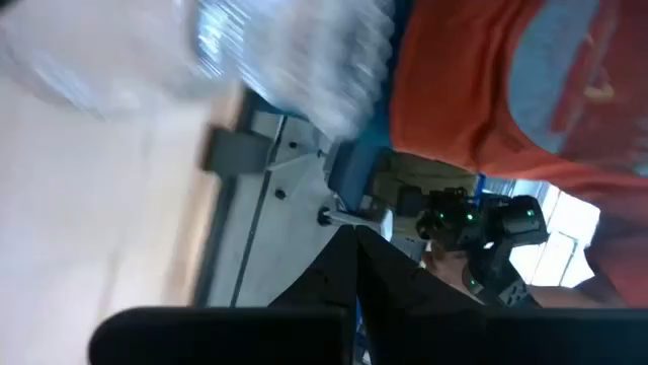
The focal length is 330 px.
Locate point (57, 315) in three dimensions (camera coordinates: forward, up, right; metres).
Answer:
(0.152, -0.061, -0.126)

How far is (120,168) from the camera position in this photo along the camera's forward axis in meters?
0.16

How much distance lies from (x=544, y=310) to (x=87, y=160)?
0.17 metres

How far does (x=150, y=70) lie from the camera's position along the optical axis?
0.531 ft

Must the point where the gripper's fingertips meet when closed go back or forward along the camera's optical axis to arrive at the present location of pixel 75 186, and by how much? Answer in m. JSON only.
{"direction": "forward", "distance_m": 0.035}

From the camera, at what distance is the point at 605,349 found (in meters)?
0.04

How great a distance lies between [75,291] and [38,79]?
9.9cm

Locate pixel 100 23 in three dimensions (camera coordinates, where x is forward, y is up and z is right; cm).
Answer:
(13.5, 6.7, -9.4)

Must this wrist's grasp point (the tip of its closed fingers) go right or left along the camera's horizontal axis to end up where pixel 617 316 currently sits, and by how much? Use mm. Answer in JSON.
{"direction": "right", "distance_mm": 21}

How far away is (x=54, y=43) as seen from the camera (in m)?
0.12

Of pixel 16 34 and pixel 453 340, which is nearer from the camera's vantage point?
pixel 453 340

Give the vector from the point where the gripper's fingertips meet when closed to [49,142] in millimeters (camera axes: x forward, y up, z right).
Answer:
(20, 36, -121)

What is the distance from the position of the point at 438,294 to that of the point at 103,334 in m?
0.05

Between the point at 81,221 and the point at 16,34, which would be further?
the point at 81,221

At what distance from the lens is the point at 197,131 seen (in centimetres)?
20.3

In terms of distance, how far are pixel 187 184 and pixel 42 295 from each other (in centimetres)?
9.1

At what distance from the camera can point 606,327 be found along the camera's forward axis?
3.5 centimetres

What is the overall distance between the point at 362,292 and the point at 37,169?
0.14 meters

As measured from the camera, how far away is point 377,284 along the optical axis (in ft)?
0.25

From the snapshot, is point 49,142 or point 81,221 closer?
point 49,142

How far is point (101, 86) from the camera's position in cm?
14.3

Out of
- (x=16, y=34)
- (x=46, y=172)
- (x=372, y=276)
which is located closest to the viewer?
(x=372, y=276)

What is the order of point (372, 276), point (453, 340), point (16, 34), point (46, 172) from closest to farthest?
1. point (453, 340)
2. point (372, 276)
3. point (16, 34)
4. point (46, 172)

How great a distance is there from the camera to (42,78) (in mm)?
121

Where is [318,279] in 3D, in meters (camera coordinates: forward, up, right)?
(0.068, -0.019, -0.002)

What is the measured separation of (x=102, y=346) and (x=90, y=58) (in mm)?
142

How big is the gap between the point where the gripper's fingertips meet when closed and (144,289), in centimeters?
15.9
